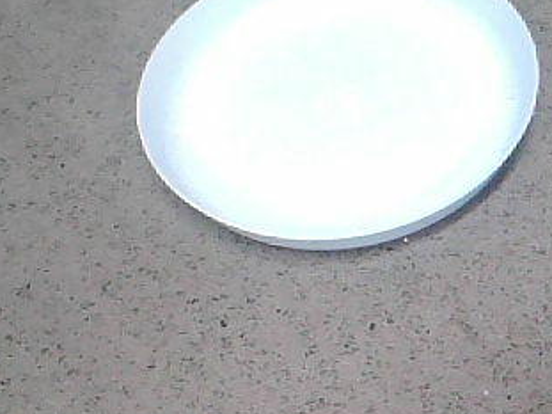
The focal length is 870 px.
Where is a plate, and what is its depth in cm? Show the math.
Position in the image: (346, 89)
Edge pixels: (137, 97), (535, 97)
Size in the image = 535 - 137 = 398 px
Physical size ≈ 18.2 cm
Depth = focal length × physical size / size in the image = 870 × 18.2 / 398 = 39.8 cm
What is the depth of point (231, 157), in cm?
40.0
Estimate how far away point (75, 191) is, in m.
0.404
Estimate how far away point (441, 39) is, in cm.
42.8
